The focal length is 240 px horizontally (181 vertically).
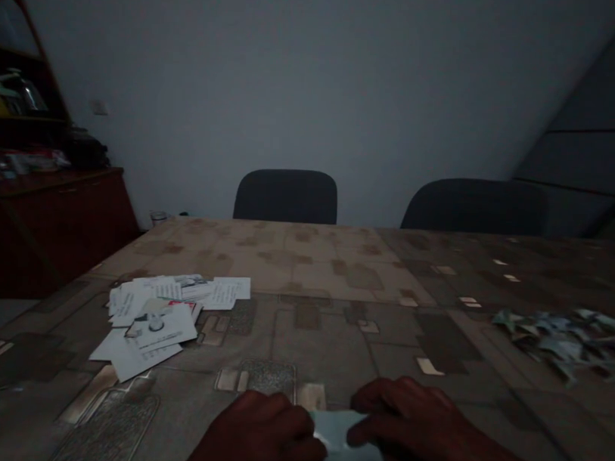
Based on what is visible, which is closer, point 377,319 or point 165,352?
point 165,352

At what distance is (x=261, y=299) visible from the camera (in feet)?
1.28

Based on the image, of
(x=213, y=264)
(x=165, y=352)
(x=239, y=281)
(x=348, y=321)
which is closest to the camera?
(x=165, y=352)

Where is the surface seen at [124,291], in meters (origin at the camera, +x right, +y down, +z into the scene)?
(-0.296, 0.132, 0.336)

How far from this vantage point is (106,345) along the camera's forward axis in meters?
0.25

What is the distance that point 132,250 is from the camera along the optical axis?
1.566 ft

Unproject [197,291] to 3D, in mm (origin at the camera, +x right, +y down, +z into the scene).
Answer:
(-185, 138, 372)

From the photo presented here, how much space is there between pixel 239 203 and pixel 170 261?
52.2 centimetres

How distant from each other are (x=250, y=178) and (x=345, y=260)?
0.60 metres

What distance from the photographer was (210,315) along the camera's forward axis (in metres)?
0.34

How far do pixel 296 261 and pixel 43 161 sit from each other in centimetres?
152.2

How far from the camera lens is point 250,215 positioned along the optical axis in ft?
2.95

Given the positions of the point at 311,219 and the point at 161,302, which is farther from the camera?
the point at 311,219

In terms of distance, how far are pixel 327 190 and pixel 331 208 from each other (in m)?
0.09

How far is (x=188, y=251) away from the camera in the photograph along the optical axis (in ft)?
1.66

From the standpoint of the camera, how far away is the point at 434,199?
1.74 metres

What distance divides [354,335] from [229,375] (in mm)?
180

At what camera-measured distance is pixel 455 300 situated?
1.517 ft

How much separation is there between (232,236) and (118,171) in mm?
1414

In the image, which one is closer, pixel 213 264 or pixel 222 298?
pixel 222 298

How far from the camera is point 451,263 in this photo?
600mm

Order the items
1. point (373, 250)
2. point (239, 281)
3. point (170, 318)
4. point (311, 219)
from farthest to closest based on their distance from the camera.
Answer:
point (311, 219), point (373, 250), point (239, 281), point (170, 318)

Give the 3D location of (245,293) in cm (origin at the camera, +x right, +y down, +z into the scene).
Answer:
(-10.8, 14.5, 39.5)
